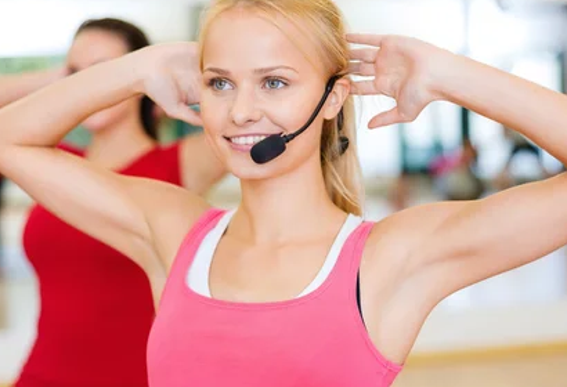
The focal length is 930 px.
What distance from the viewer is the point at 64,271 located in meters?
2.07

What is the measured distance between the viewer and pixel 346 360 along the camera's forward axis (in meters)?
1.24

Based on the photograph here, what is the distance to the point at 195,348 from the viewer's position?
4.16ft

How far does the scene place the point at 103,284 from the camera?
2053mm

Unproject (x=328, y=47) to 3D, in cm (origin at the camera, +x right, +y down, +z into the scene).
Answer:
(7, -21, 135)

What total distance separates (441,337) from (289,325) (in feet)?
12.6

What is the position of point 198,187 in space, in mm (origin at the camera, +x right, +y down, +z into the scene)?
(-198, -14, 2157)

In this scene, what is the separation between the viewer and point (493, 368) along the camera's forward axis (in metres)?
4.78

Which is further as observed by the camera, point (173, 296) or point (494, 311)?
point (494, 311)

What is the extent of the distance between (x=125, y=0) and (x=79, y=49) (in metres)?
2.41

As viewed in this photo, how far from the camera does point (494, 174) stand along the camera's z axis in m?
4.91

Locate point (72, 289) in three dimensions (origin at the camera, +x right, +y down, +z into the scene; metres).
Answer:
(-0.47, 0.21, 2.05)

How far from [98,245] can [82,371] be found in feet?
0.91

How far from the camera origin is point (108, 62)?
1485 mm

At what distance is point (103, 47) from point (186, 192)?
0.75 meters

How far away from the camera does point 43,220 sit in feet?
7.04

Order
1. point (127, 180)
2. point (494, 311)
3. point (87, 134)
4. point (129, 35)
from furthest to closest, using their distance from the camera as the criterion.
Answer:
point (494, 311)
point (87, 134)
point (129, 35)
point (127, 180)

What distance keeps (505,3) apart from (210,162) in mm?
3176

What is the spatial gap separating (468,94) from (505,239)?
0.67 ft

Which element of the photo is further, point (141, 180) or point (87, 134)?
point (87, 134)

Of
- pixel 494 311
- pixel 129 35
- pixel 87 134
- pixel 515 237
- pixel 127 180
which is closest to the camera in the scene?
pixel 515 237

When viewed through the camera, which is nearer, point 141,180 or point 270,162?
point 270,162

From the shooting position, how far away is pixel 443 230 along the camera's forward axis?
1.32 m
